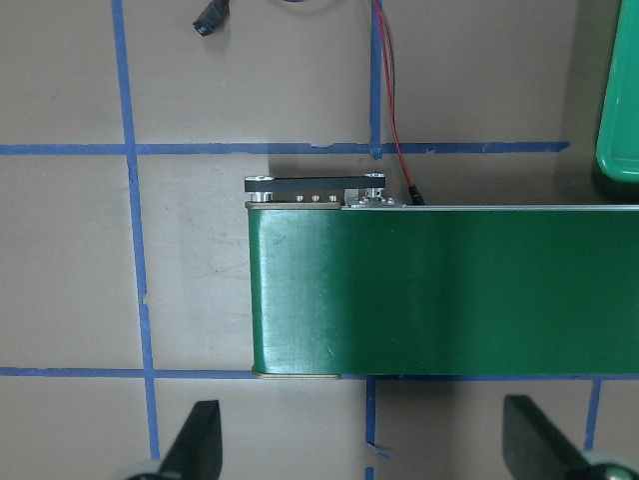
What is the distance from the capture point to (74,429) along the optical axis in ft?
1.702

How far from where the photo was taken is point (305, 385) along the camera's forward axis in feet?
1.640

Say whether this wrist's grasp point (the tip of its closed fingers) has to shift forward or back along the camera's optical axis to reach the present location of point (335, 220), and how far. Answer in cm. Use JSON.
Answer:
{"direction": "forward", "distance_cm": 23.0}

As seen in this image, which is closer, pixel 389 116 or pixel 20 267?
pixel 389 116

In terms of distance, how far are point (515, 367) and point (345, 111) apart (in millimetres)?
281

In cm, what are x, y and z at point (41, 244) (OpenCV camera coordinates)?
(-28.9, 0.3, 47.6)

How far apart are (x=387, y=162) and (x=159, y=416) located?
1.212 feet

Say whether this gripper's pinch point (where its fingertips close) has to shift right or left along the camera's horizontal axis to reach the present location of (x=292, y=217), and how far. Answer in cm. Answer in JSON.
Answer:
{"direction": "left", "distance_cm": 3.8}

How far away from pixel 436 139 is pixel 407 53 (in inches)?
3.29

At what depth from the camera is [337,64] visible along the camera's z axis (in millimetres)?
433

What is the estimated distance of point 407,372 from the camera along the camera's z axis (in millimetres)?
415

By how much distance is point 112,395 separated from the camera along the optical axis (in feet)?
1.669

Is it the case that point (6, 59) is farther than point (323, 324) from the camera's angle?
Yes

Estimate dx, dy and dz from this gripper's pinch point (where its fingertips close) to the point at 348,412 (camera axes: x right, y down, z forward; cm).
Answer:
(1.7, 12.8, 34.4)

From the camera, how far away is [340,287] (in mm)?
402

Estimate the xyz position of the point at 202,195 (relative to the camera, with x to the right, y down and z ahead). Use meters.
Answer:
(-0.120, -0.046, 0.461)

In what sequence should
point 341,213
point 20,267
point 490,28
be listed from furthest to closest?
point 20,267 > point 490,28 > point 341,213

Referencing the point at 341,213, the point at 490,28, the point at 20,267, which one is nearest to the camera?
the point at 341,213

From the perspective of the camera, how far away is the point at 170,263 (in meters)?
0.477

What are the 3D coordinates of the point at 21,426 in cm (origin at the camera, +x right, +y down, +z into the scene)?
(-33.9, 20.8, 52.0)

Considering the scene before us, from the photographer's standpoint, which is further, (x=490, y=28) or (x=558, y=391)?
(x=558, y=391)

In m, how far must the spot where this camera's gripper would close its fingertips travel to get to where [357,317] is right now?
0.247

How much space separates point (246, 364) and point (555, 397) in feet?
1.091

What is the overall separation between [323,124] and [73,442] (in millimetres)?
449

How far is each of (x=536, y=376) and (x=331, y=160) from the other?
1.024 feet

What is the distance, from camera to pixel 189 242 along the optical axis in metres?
0.472

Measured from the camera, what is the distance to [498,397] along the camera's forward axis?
0.496m
